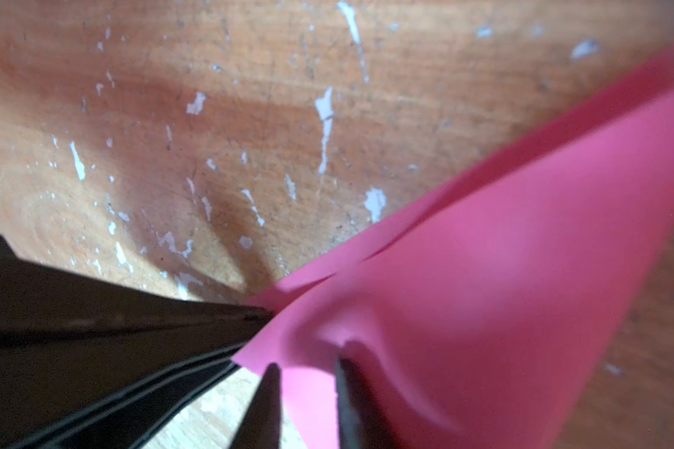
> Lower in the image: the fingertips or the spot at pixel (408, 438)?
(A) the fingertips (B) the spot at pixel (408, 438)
B
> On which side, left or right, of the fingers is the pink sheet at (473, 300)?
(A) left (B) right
B
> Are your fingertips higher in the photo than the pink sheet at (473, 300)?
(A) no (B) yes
A
